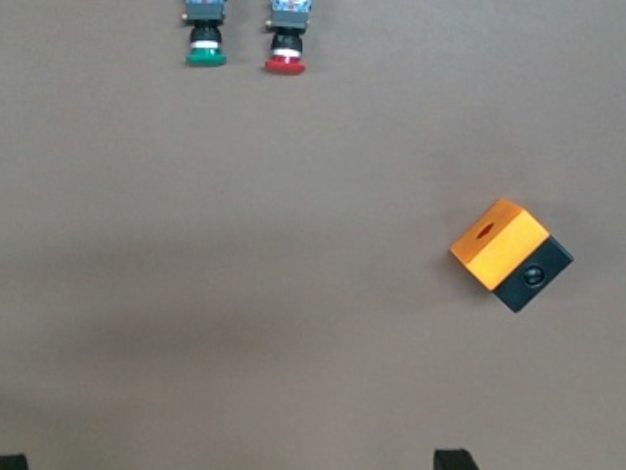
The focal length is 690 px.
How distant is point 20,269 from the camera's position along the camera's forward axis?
0.691m

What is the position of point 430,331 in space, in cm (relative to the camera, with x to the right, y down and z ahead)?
(11.8, 9.7, 70.5)

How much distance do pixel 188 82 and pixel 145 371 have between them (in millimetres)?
303

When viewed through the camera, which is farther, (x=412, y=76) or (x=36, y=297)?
(x=36, y=297)

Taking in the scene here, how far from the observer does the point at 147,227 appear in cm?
68.3

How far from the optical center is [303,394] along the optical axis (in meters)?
0.719

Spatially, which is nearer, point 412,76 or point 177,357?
point 412,76

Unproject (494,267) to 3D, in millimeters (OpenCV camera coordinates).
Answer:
(159, 28, 612)

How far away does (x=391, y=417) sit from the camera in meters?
0.724

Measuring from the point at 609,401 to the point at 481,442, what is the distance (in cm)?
13.6

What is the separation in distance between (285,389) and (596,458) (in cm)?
33.3

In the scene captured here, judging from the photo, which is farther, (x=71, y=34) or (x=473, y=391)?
(x=473, y=391)

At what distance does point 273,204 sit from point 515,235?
0.755ft

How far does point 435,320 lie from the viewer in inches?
27.67

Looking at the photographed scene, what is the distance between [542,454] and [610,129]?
341 millimetres

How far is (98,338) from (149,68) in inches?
11.14

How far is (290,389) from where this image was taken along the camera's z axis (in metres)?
0.718

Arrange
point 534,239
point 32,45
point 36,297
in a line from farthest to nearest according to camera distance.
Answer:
1. point 36,297
2. point 32,45
3. point 534,239

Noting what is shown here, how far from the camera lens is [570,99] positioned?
0.659 metres

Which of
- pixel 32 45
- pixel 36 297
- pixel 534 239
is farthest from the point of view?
pixel 36 297

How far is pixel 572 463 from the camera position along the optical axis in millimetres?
735

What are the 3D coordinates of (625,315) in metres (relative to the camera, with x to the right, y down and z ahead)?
(0.312, 0.080, 0.702)

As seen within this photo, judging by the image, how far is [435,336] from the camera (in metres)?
0.706
